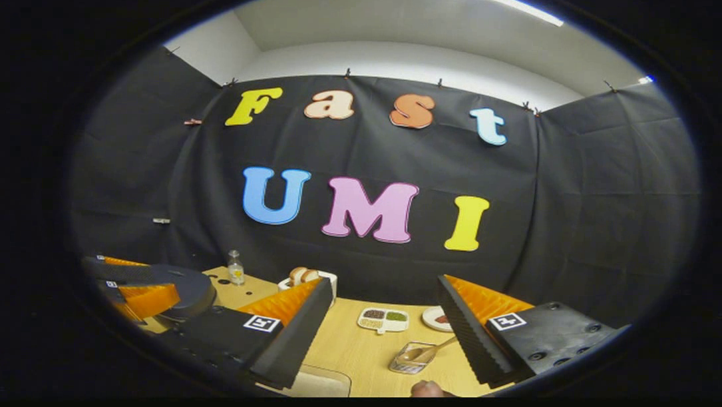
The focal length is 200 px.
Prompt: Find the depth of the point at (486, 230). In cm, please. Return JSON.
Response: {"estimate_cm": 73.5}

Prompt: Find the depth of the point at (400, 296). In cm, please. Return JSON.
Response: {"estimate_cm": 78.4}

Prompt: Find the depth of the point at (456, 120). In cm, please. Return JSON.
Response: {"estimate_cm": 73.4}

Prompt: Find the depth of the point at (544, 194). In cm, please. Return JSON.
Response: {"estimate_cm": 66.7}

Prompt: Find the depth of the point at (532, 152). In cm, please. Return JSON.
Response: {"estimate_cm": 68.8}

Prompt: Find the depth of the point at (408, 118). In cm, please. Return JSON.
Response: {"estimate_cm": 75.8}

